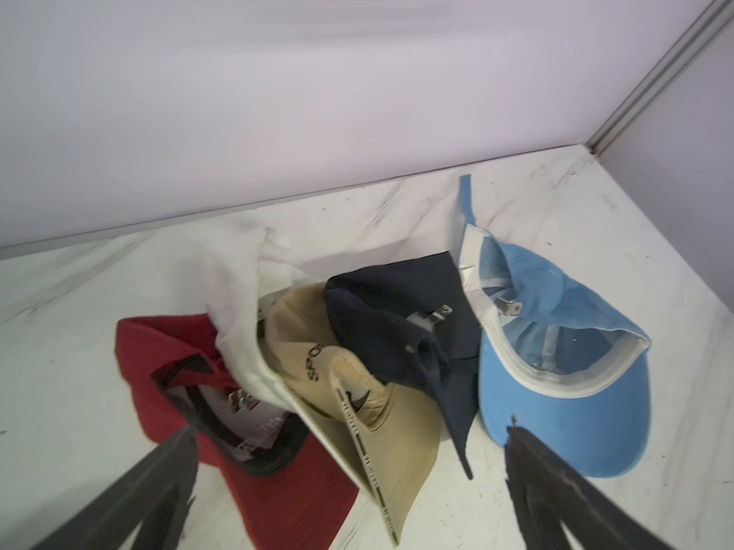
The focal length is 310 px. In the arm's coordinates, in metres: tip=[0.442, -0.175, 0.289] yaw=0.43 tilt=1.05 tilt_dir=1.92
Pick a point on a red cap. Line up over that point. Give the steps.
Red cap: at (150, 347)
Going straight down, the gripper lands at: (321, 472)
Error right in the picture ≈ -0.135 m
Error up in the picture ≈ 0.073 m
Picture right, in the arm's axes = (cos(yaw), sin(yaw)) = (cos(0.43), sin(0.43)) = (0.909, 0.417)
Picture up, in the arm's axes = (-sin(yaw), cos(yaw)) = (-0.417, 0.909)
Move = error right × picture right + error up × picture up = -0.135 × (0.909, 0.417) + 0.073 × (-0.417, 0.909) = (-0.153, 0.010) m
Target = tip + move = (0.442, -0.175) + (-0.153, 0.010) = (0.289, -0.165) m
Length of the move = √((-0.153)² + 0.010²) = 0.153 m
Lined up before moving (within 0.02 m)? 0.153 ≥ 0.02, so no
